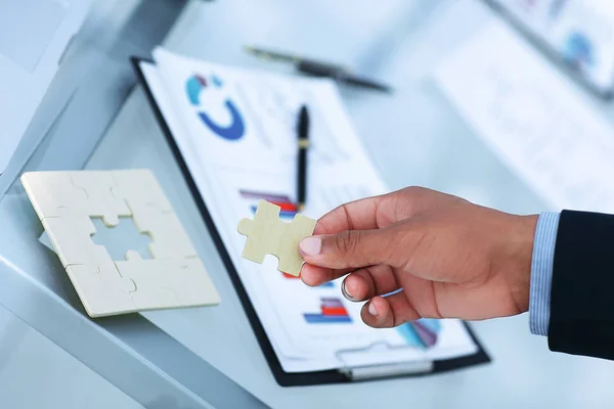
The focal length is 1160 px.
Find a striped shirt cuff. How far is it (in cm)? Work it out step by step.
Pixel: (542, 272)
Endpoints: (536, 334), (547, 213)
Apparent size = sqrt((547 - 536)^2 + (334 - 213)^2) = 121 px
Physical size ≈ 7.2 cm
Depth = focal length * physical size / apparent size = 1160 * 7.2 / 121 = 69.0 cm
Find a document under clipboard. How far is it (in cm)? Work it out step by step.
Pixel: (221, 218)
Endpoints: (166, 52), (375, 377)
Apparent size = sqrt((375 - 166)^2 + (377 - 52)^2) = 386 px
Physical size ≈ 26.0 cm
Depth = focal length * physical size / apparent size = 1160 * 26.0 / 386 = 78.1 cm
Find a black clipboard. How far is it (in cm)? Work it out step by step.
Pixel: (248, 303)
Endpoints: (131, 60), (398, 376)
Apparent size = sqrt((398 - 131)^2 + (376 - 60)^2) = 414 px
Physical size ≈ 26.8 cm
Depth = focal length * physical size / apparent size = 1160 * 26.8 / 414 = 75.1 cm
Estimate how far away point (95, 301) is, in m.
0.667
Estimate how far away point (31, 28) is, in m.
0.742
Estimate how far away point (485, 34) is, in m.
1.100
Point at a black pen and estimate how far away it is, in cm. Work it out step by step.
Pixel: (319, 69)
Endpoints: (246, 47), (391, 89)
Apparent size = sqrt((391 - 246)^2 + (89 - 47)^2) = 151 px
Physical size ≈ 12.6 cm
Depth = focal length * physical size / apparent size = 1160 * 12.6 / 151 = 96.8 cm
